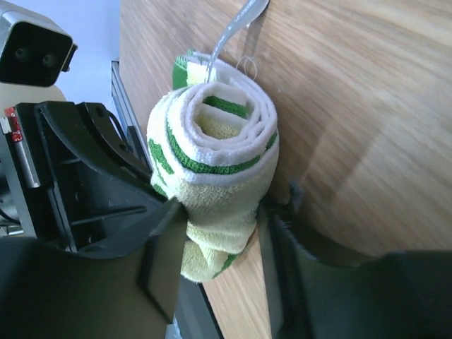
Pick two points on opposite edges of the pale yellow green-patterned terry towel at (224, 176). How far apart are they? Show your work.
Real span ≈ 5.6 cm
Endpoints: (150, 150), (266, 191)
Span in the image = sqrt((266 - 150)^2 + (191 - 150)^2) = 123 px
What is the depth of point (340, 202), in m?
0.107
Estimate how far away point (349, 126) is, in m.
0.101
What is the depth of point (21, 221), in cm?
16.9
